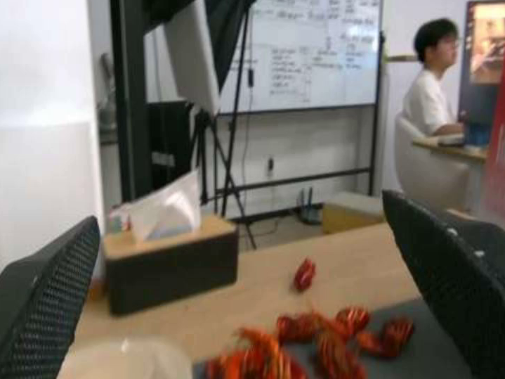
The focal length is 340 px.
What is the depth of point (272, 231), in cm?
290.5
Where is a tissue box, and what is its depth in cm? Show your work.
Position in the image: (153, 272)
Edge pixels: (106, 276), (237, 251)
Span in the image = √((237 − 106)² + (276 − 251)²) = 133 px
Physical span ≈ 22.2 cm
Distance from the camera = focal length × physical span ÷ span in the image = 340 × 22.2 ÷ 133 = 56.8 cm
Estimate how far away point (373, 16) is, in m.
2.85
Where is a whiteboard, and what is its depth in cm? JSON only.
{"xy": [315, 26], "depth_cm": 267.2}
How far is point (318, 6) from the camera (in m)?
2.65
